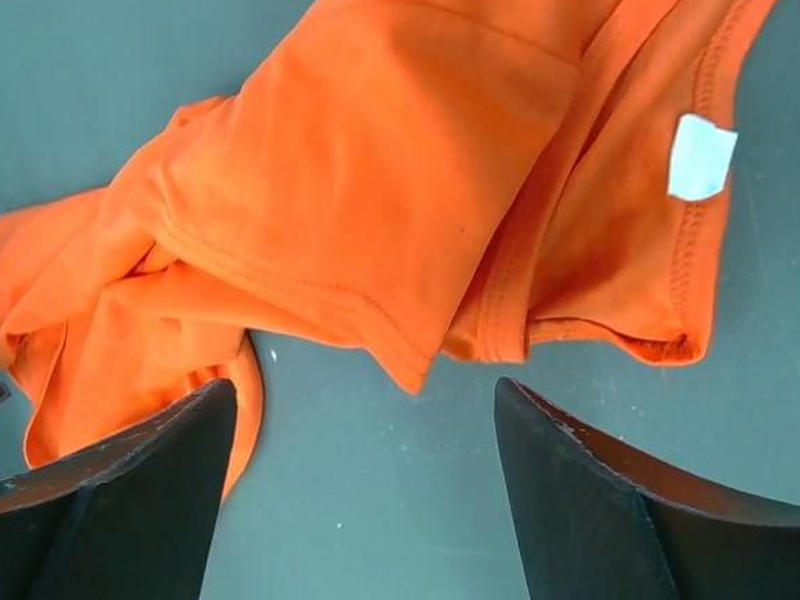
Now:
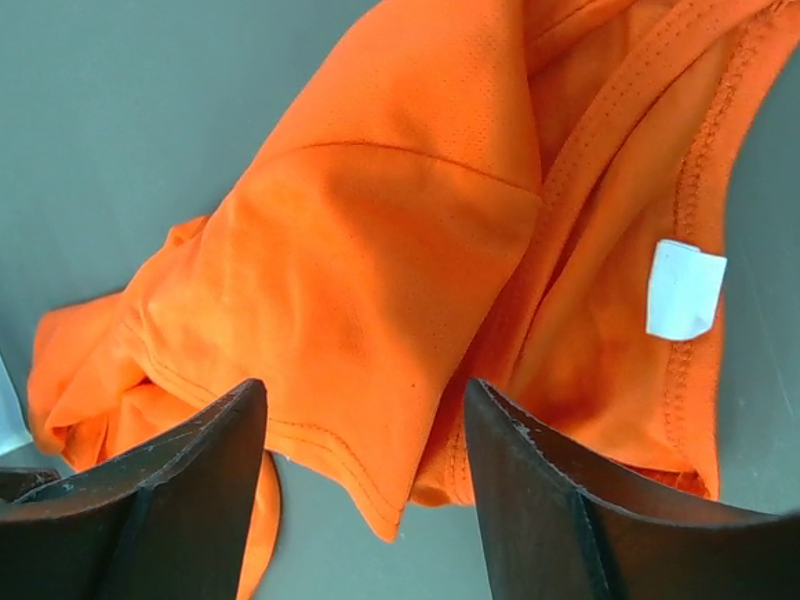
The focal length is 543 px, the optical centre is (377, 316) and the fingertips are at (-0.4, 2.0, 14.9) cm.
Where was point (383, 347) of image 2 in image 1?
[430, 202]
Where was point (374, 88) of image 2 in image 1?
out of view
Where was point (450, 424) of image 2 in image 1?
[487, 275]
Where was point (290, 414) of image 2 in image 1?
[318, 276]
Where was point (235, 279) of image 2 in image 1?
[275, 137]
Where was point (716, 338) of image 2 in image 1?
[724, 201]
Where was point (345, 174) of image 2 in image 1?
[407, 30]
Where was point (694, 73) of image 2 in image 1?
out of view
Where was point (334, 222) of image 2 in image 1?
[391, 78]
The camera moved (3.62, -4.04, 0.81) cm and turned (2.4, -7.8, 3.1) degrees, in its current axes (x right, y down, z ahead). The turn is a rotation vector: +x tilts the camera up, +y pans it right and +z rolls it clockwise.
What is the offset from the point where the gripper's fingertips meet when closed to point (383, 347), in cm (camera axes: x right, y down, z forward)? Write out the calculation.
Match in image 1: (430, 202)
Lens distortion: small
Without the rotation = (430, 202) rotated by (-2.4, 7.8, -3.1) degrees = (500, 219)
Parallax in y = 219 − 347 = -128 px
Pixels from centre = 219 − 316 = -97 px
Depth = (focal length × move down − pixels from centre × move ahead) ÷ parallax = (543 × (-4.04) − (-97) × 0.81) ÷ (-128) = (-2193.72 − (-78.57)) ÷ (-128) = -2115.15 ÷ (-128) = 16.5 cm
Right of the camera = (x − centre x) × depth ÷ focal length = (383 − 377) × 16.5 ÷ 543 = 0.2 cm
Down from the camera = (y − centre y) × depth ÷ focal length = (347 − 316) × 16.5 ÷ 543 = 0.9 cm
Offset = (right, down, depth) − fingertips = (0.2, 0.9, 16.5) − (-0.4, 2.0, 14.9) = (0.6, -1.1, 1.6) cm
Between the fingers? no
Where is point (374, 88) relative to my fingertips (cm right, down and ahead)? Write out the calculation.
Match in image 1: out of view, so can't triangulate
Depth ≈ 15.8 cm
Right of the camera = (x − centre x) × depth ÷ focal length = (374 − 377) × 15.8 ÷ 543 = -0.1 cm
Down from the camera = (y − centre y) × depth ÷ focal length = (88 − 316) × 15.8 ÷ 543 = -6.6 cm
Offset = (right, down, depth) − fingertips = (-0.1, -6.6, 15.8) − (-0.4, 2.0, 14.9) = (0.3, -8.6, 0.9) cm
Between the fingers? no
